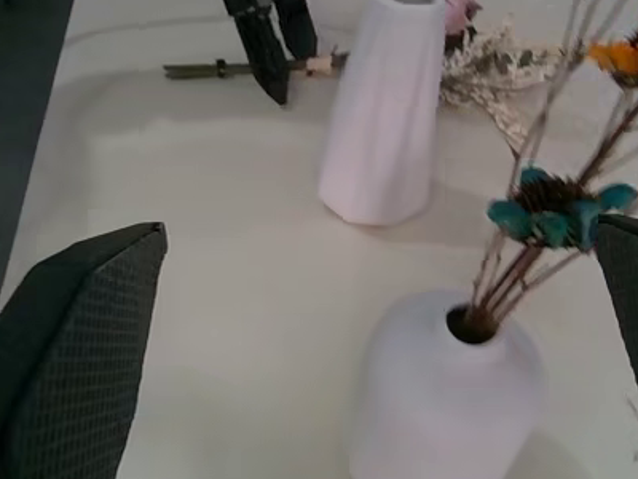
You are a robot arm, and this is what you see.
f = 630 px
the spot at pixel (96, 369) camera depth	3.0 in.
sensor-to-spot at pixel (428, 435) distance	9.7 in.
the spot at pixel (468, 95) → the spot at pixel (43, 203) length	13.6 in.
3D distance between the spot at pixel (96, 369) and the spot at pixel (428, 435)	7.5 in.
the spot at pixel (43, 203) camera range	15.5 in.
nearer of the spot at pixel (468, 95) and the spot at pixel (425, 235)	The spot at pixel (425, 235).
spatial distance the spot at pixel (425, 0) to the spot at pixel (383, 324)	7.6 in.
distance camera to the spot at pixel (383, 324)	10.1 in.
